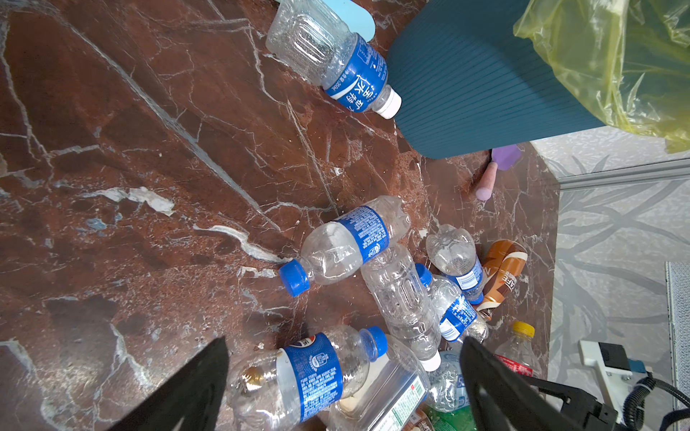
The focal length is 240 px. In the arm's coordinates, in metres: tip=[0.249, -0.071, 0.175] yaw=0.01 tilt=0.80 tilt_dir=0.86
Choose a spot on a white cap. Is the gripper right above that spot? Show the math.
White cap: pixel (389, 110)
Spot straight below the gripper: (242, 288)
Gap right in the picture: about 0.154 m
Gap up in the picture: about 0.191 m
Picture right, in the arm's axes = (cos(yaw), sin(yaw)) = (cos(0.01), sin(0.01)) = (1.000, 0.010)
Picture up, in the arm's axes = (-sin(yaw), cos(yaw)) = (-0.010, 1.000)
Move = gap right * picture right + gap up * picture up = 0.154 * (1.000, 0.010) + 0.191 * (-0.010, 1.000) = (0.152, 0.193) m
Target = tip + move = (0.249, -0.071) + (0.152, 0.193) = (0.401, 0.122) m
Length of the move = sqrt(0.152^2 + 0.193^2) = 0.246 m
Lined up (within 0.02 m)? 0.246 >= 0.02, so no
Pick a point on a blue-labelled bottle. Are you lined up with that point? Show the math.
Blue-labelled bottle: pixel (310, 38)
Spot straight below the gripper: (242, 288)
Gap right in the picture: about 0.038 m
Gap up in the picture: about 0.218 m
Picture right, in the arm's axes = (cos(yaw), sin(yaw)) = (cos(0.01), sin(0.01)) = (1.000, 0.010)
Picture up, in the arm's axes = (-sin(yaw), cos(yaw)) = (-0.010, 1.000)
Move = gap right * picture right + gap up * picture up = 0.038 * (1.000, 0.010) + 0.218 * (-0.010, 1.000) = (0.036, 0.218) m
Target = tip + move = (0.249, -0.071) + (0.036, 0.218) = (0.285, 0.147) m
Length of the move = sqrt(0.036^2 + 0.218^2) = 0.221 m
Lined up (within 0.02 m)? 0.221 >= 0.02, so no
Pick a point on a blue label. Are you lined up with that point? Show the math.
Blue label: pixel (355, 90)
Spot straight below the gripper: (242, 288)
Gap right in the picture: about 0.096 m
Gap up in the picture: about 0.192 m
Picture right, in the arm's axes = (cos(yaw), sin(yaw)) = (cos(0.01), sin(0.01)) = (1.000, 0.010)
Picture up, in the arm's axes = (-sin(yaw), cos(yaw)) = (-0.010, 1.000)
Move = gap right * picture right + gap up * picture up = 0.096 * (1.000, 0.010) + 0.192 * (-0.010, 1.000) = (0.094, 0.193) m
Target = tip + move = (0.249, -0.071) + (0.094, 0.193) = (0.343, 0.122) m
Length of the move = sqrt(0.094^2 + 0.193^2) = 0.215 m
Lined up (within 0.02 m)? 0.215 >= 0.02, so no
